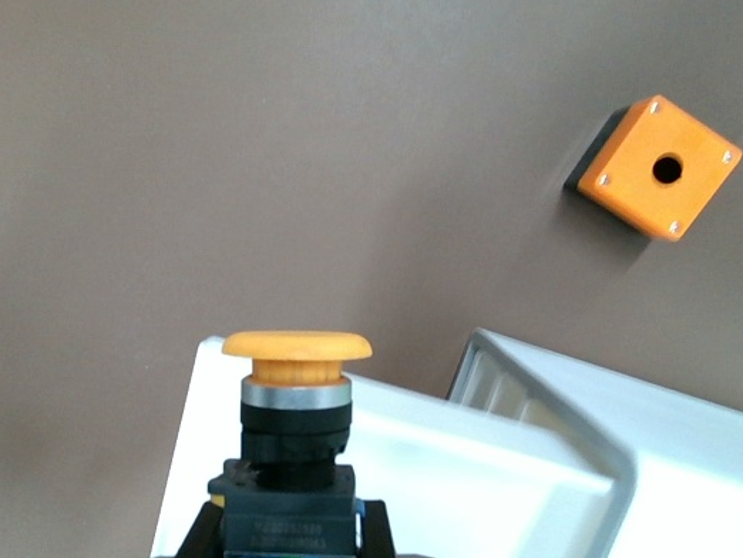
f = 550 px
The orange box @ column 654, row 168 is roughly 4 in across.
